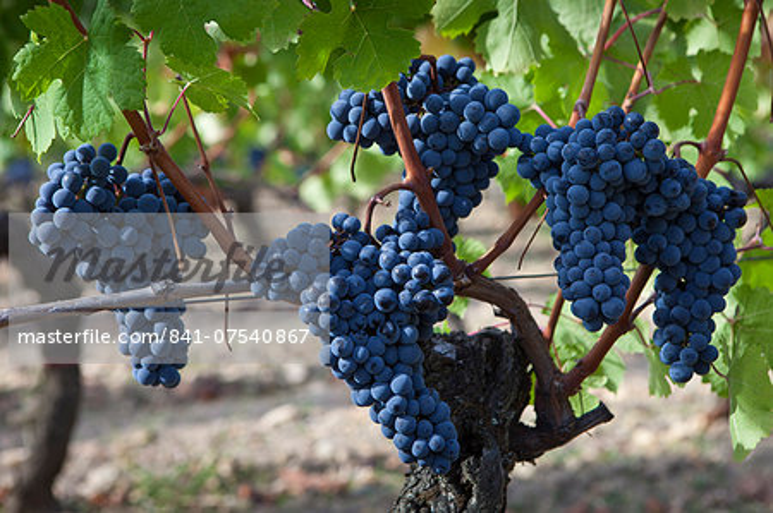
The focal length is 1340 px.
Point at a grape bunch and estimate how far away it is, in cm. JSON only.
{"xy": [648, 213], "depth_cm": 103.6}
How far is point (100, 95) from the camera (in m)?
1.014
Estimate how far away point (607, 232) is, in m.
1.015
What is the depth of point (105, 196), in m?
1.042
